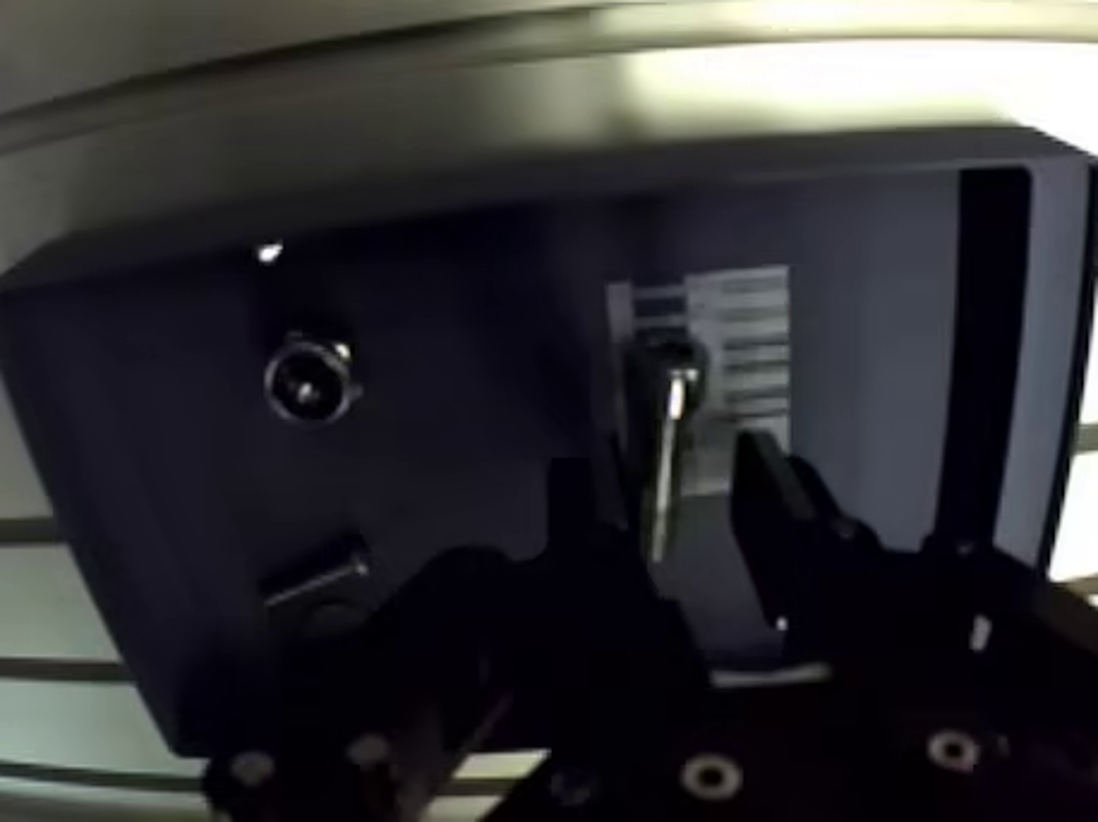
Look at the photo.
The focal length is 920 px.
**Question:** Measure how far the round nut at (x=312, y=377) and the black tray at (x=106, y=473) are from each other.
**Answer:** 5.3 centimeters

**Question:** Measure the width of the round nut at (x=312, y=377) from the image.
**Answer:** 1.8 centimeters

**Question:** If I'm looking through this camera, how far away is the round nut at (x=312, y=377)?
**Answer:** 17.8 centimeters

